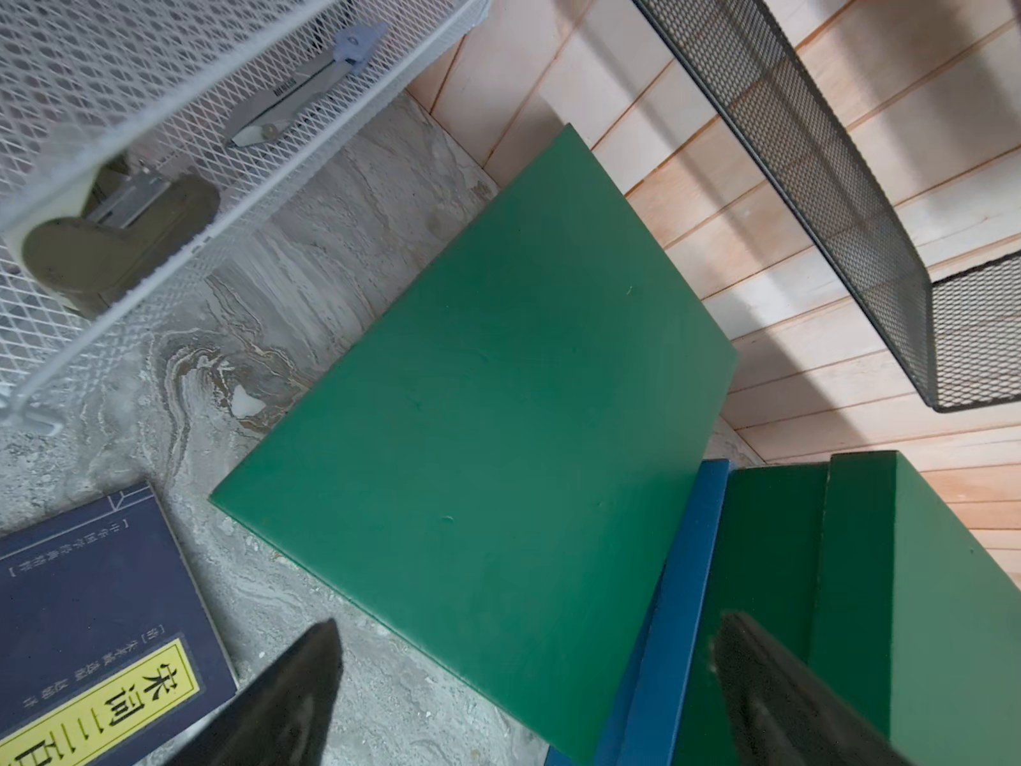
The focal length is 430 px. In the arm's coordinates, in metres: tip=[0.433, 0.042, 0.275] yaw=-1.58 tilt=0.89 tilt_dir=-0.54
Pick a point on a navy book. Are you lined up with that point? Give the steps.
Navy book: at (79, 663)
Where the gripper would land if lowered straight down: (381, 571)
Gap right in the image ≈ -0.125 m
Gap up in the image ≈ -0.045 m
Image right, in the arm's axes = (cos(yaw), sin(yaw)) = (cos(-1.58), sin(-1.58)) = (-0.009, -1.000)
Image up, in the arm's axes = (-sin(yaw), cos(yaw)) = (1.000, -0.009)
Move = gap right × image right + gap up × image up = -0.125 × (-0.009, -1.000) + (-0.045) × (1.000, -0.009) = (-0.044, 0.125) m
New position = tip + move = (0.433, 0.042) + (-0.044, 0.125) = (0.389, 0.167) m
Length of the move = √((-0.044)² + 0.125²) = 0.133 m
Lined up (within 0.02 m)? 0.133 ≥ 0.02, so no
